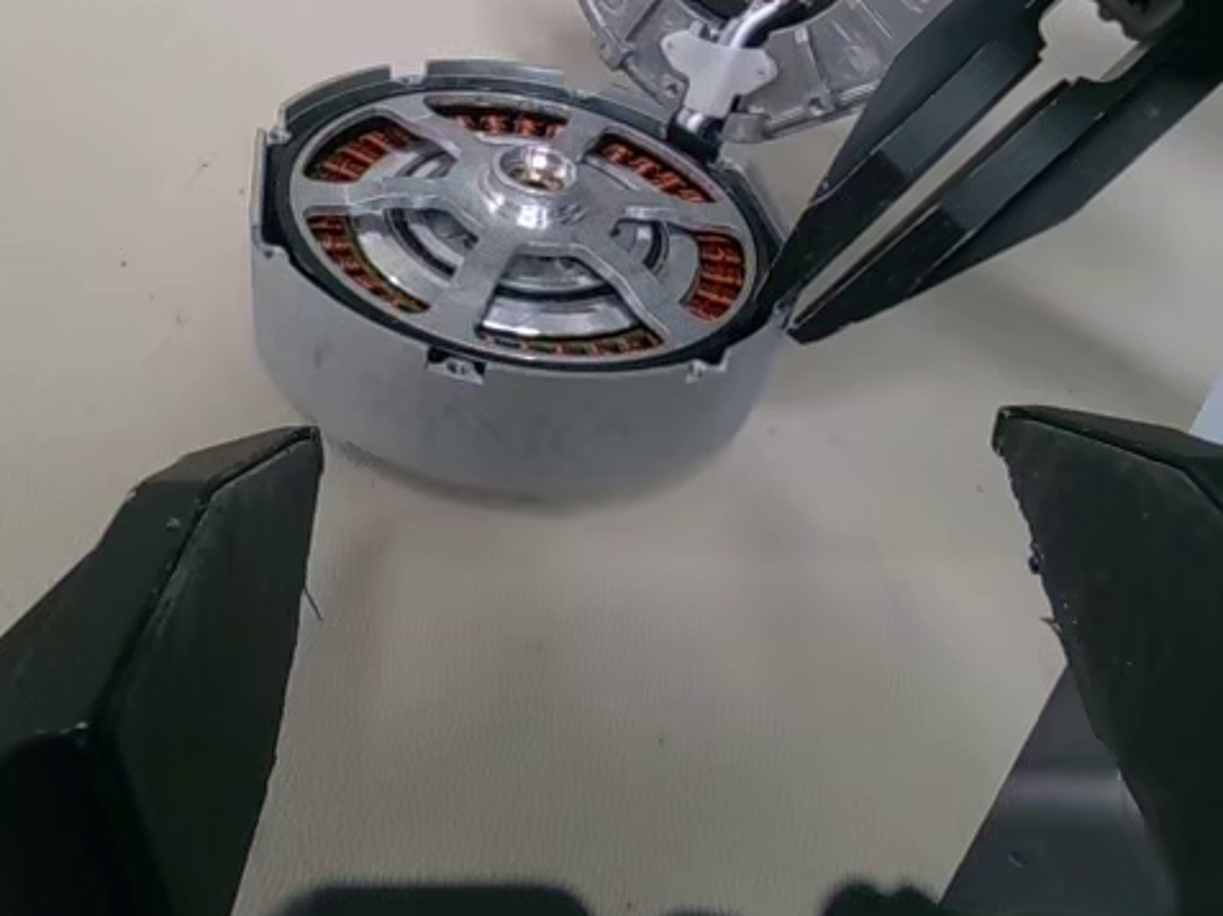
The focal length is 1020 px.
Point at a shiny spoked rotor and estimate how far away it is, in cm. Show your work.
Location: (521, 227)
Endpoints: (291, 216), (760, 238)
Size in pixels = √((760 − 291)² + (238 − 216)²) = 470 px
True size ≈ 7.8 cm
Depth = focal length × true size ÷ size in pixels = 1020 × 7.8 ÷ 470 = 16.9 cm
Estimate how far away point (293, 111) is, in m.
0.17
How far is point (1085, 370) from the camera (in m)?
0.21
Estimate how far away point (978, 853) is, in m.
0.14
